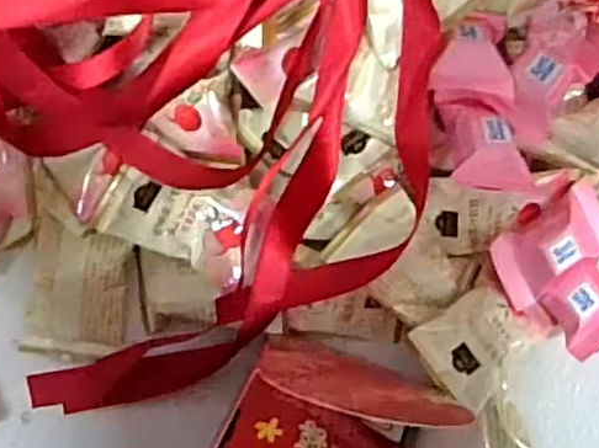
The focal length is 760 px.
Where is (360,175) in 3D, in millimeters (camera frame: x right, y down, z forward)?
(25, -20, 307)

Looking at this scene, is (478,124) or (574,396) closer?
(478,124)

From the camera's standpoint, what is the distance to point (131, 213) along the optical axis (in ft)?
1.027

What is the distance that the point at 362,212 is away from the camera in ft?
1.032

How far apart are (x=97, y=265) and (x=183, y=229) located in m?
0.045

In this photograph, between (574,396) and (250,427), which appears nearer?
(250,427)

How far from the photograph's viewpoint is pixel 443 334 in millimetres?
312

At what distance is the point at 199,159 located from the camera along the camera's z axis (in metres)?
0.318

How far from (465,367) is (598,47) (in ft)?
0.461

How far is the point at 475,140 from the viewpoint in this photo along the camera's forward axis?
0.967ft

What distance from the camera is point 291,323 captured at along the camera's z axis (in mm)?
331

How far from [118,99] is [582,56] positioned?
0.586 feet

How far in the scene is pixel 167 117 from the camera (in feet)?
1.027

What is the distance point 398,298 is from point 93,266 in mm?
127

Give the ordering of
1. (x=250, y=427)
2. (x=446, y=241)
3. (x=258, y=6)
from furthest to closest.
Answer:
(x=446, y=241) → (x=250, y=427) → (x=258, y=6)

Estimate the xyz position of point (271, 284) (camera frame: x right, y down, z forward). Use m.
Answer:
(-0.011, 0.024, 0.305)

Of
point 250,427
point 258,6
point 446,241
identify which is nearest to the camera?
point 258,6

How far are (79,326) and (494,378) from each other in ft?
0.580

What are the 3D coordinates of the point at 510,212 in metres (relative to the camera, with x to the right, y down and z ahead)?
(0.090, -0.005, 0.317)

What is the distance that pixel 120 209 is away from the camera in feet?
1.029

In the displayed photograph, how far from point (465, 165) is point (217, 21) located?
109 millimetres

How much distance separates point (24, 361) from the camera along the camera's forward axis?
341mm

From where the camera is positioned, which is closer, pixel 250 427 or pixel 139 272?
pixel 250 427
